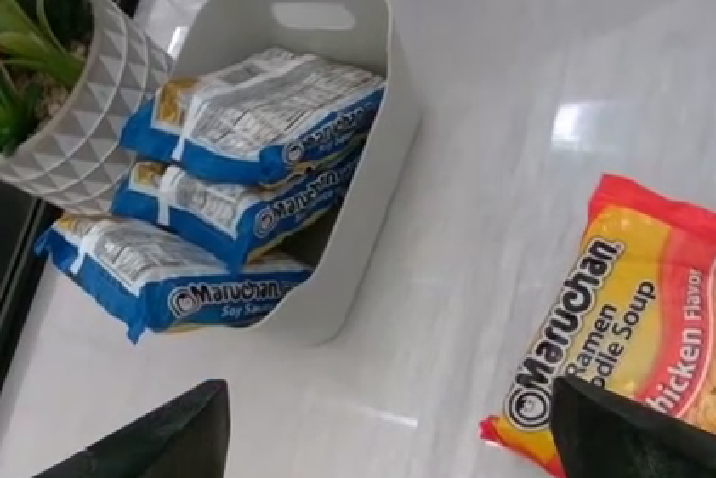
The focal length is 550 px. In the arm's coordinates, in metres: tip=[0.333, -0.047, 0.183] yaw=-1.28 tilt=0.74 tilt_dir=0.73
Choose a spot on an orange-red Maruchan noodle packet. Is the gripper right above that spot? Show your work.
Orange-red Maruchan noodle packet: pixel (708, 312)
Spot straight below the gripper: (502, 448)
Gap right in the picture ~ 0.090 m
Gap up in the picture ~ 0.052 m
Picture right, in the arm's axes = (cos(yaw), sin(yaw)) = (cos(-1.28), sin(-1.28)) = (0.287, -0.958)
Picture up, in the arm's axes = (-sin(yaw), cos(yaw)) = (0.958, 0.287)
Move = gap right * picture right + gap up * picture up = 0.090 * (0.287, -0.958) + 0.052 * (0.958, 0.287) = (0.076, -0.071) m
New position = tip + move = (0.333, -0.047) + (0.076, -0.071) = (0.409, -0.118) m
Length of the move = sqrt(0.076**2 + (-0.071)**2) = 0.104 m
Lined up (within 0.02 m)? 0.104 >= 0.02, so no
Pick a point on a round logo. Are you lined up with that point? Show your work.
Round logo: pixel (526, 398)
Spot straight below the gripper: (502, 448)
Gap right in the picture ~ 0.013 m
Gap up in the picture ~ 0.022 m
Picture right, in the arm's axes = (cos(yaw), sin(yaw)) = (cos(-1.28), sin(-1.28)) = (0.287, -0.958)
Picture up, in the arm's axes = (-sin(yaw), cos(yaw)) = (0.958, 0.287)
Move = gap right * picture right + gap up * picture up = 0.013 * (0.287, -0.958) + 0.022 * (0.958, 0.287) = (0.025, -0.006) m
New position = tip + move = (0.333, -0.047) + (0.025, -0.006) = (0.358, -0.053) m
Length of the move = sqrt(0.025**2 + (-0.006)**2) = 0.026 m
Lined up (within 0.02 m)? 0.026 >= 0.02, so no
